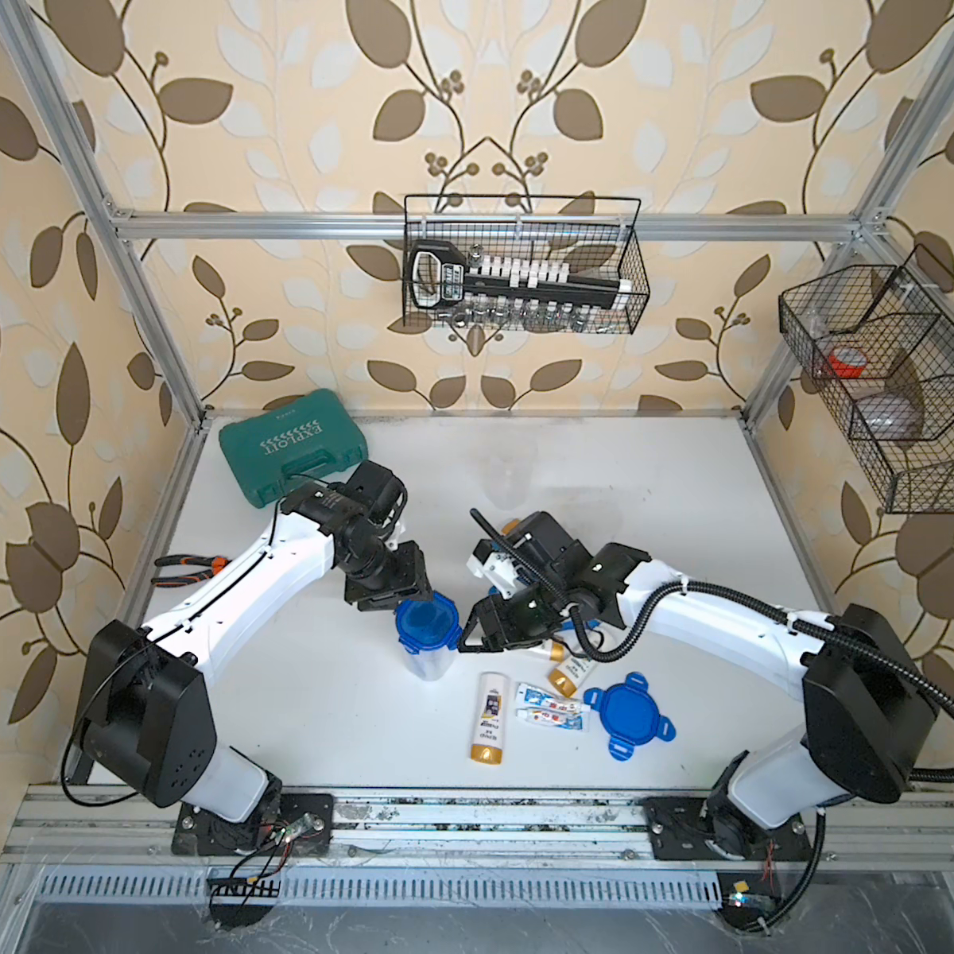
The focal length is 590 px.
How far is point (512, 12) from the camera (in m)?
0.742
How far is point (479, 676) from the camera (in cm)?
89.2
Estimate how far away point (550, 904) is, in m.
0.708
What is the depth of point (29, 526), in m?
0.790
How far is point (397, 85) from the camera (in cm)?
80.5
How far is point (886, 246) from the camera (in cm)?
88.6
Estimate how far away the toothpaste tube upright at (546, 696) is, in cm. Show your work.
Opposite edges: (514, 692), (579, 699)
Real size ≈ 9.7 cm
Size in pixels = √((579 - 514)² + (699 - 692)²) = 65 px
Distance from the camera = focal length · real size / size in pixels = 590 · 9.7 / 65 = 88.0 cm
